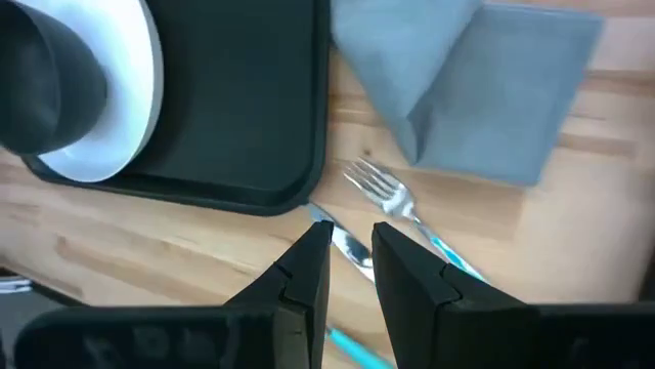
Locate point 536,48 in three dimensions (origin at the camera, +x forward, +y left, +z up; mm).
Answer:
(226, -145, 94)

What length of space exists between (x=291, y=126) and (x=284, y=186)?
0.057m

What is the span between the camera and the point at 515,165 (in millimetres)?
244

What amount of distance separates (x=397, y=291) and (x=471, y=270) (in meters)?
0.225

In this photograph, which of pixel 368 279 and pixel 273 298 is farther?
pixel 368 279

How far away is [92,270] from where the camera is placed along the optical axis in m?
0.467

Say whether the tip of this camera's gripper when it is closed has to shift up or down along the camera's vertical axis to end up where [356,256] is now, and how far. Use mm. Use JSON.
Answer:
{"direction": "down", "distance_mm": 48}

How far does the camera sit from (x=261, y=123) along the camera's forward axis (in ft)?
1.039

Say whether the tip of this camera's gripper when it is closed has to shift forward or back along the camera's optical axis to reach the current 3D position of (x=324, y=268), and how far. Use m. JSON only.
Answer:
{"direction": "back", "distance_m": 0.028}

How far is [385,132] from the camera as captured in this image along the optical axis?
0.918 feet

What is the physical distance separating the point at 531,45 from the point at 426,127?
0.087 meters

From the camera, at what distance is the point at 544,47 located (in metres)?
0.224

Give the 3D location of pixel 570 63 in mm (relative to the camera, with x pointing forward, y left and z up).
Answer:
(222, -165, 82)

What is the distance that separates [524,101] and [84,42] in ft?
1.368

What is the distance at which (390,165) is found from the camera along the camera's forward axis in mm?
284

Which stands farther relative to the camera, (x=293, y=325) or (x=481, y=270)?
(x=481, y=270)

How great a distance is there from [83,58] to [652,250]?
504 mm

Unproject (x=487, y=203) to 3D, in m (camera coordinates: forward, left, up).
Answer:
(0.262, -0.128, -0.014)

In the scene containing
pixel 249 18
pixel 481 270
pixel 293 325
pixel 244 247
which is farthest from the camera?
pixel 244 247

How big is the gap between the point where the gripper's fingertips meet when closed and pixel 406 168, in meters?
0.183

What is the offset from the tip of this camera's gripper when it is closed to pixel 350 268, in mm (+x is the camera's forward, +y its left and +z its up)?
(208, -14, -60)

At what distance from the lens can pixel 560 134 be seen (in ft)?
0.768

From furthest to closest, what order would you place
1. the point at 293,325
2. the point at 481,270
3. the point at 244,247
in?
the point at 244,247 > the point at 481,270 > the point at 293,325

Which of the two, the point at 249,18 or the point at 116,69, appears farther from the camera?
the point at 116,69

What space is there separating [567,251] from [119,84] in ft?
1.494

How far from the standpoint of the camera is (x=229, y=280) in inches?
14.76

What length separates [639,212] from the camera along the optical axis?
227 mm
